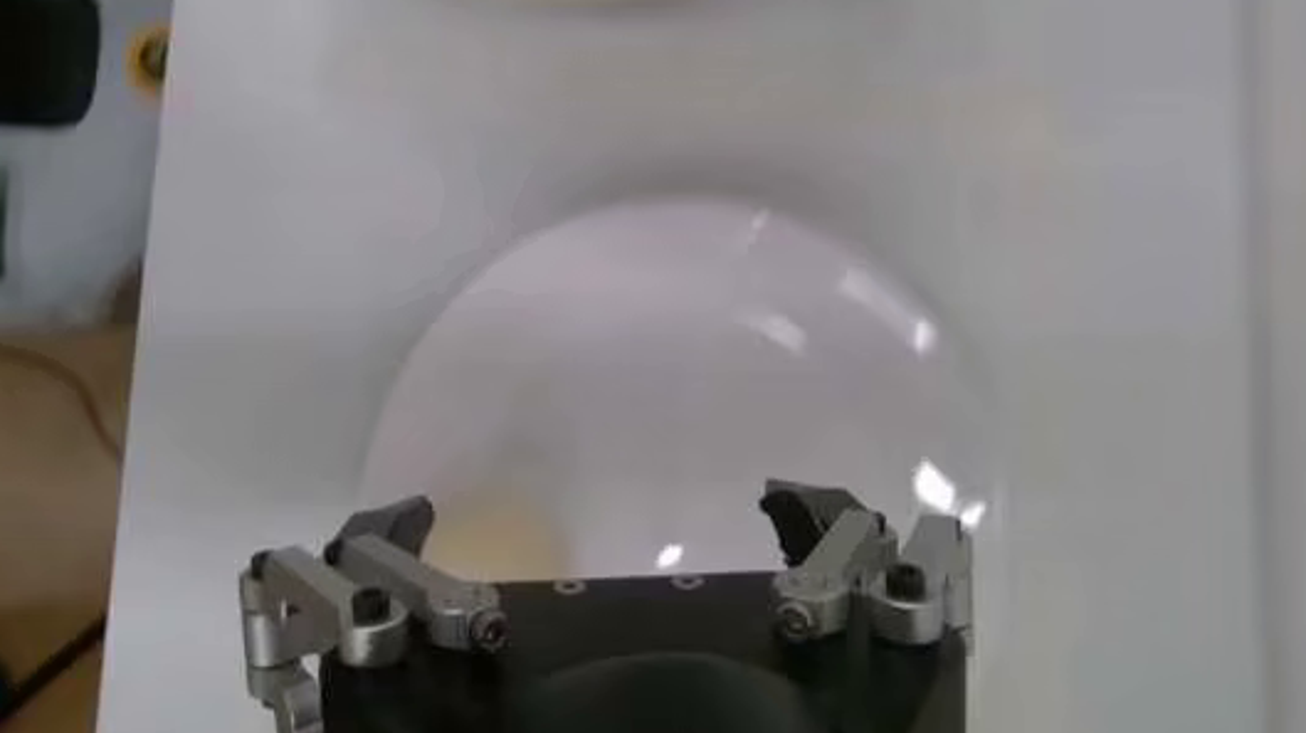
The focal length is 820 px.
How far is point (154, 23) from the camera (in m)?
0.90
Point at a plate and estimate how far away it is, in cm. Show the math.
Position in the image: (675, 317)
Endpoints: (392, 399), (961, 373)
Apparent size = √((961 − 392)² + (399 − 373)²) = 570 px
Physical size ≈ 29.5 cm
Distance from the camera = focal length × physical size / apparent size = 820 × 29.5 / 570 = 42.4 cm
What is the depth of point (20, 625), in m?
1.07
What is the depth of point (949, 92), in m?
0.45
